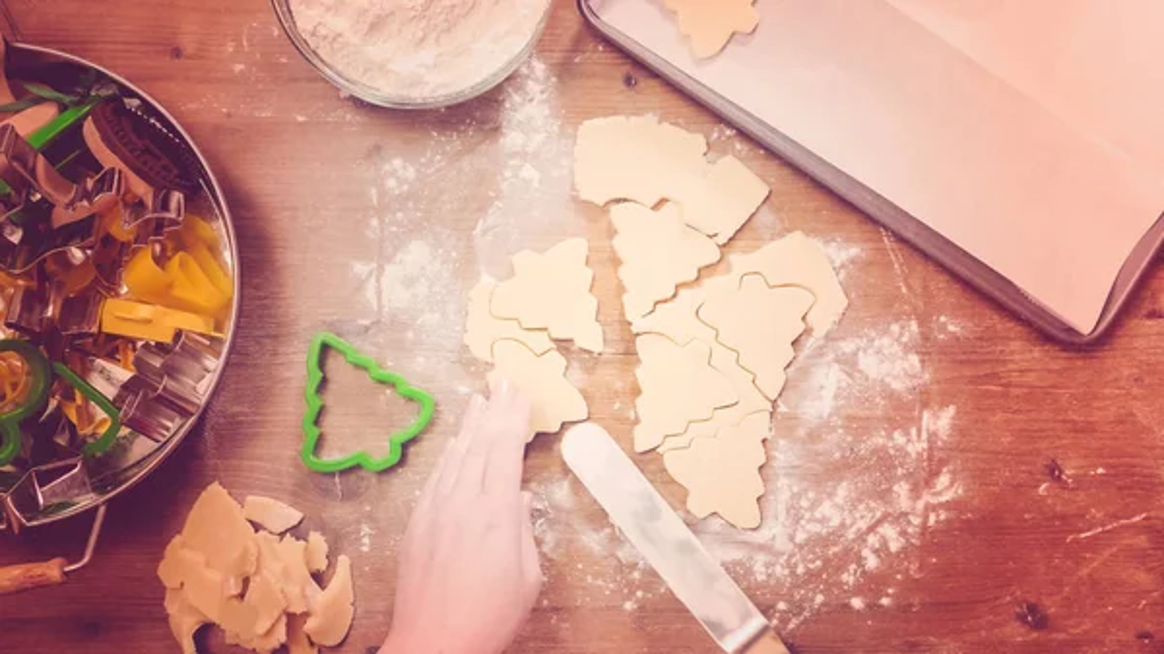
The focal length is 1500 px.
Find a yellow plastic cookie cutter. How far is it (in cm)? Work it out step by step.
Location: (150, 321)
Opposite edges: (101, 315), (220, 334)
Size in the image = √((220 − 101)² + (334 − 315)²) = 121 px
Real size ≈ 7.3 cm
Depth = focal length × real size / size in the image = 1500 × 7.3 / 121 = 90.5 cm
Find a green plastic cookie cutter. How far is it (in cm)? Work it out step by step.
Location: (375, 377)
Opposite edges: (307, 350), (398, 460)
Size in the image = √((398 − 307)² + (460 − 350)²) = 143 px
Real size ≈ 9.1 cm
Depth = focal length × real size / size in the image = 1500 × 9.1 / 143 = 95.5 cm
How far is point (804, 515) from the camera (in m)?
0.95
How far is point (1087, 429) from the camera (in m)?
0.95
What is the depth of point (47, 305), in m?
0.90
